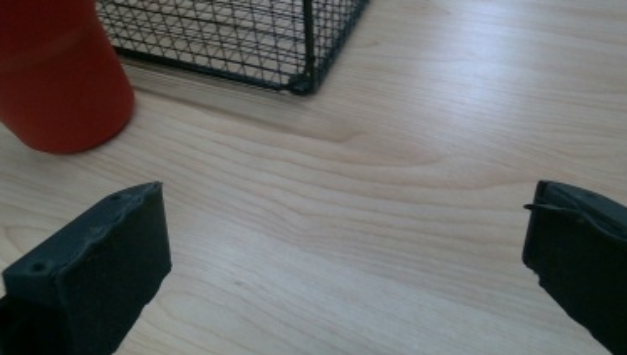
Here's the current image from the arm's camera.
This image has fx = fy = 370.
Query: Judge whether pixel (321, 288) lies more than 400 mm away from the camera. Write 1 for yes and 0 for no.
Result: 0
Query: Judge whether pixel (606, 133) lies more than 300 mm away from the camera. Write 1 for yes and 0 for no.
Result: 0
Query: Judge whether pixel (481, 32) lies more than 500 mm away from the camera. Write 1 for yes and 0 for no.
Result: 0
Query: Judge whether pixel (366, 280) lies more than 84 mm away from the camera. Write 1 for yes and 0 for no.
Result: 1
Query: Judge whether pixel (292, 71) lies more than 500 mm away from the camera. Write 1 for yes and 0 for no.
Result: 0
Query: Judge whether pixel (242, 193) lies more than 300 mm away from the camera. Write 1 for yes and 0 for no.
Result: 0
